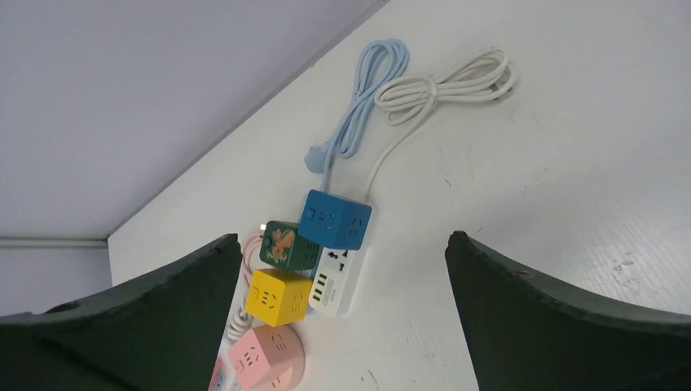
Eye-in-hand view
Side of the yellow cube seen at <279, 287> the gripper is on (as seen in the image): right
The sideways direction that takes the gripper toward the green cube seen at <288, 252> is left.
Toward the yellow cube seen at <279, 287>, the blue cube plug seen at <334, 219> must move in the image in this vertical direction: down.
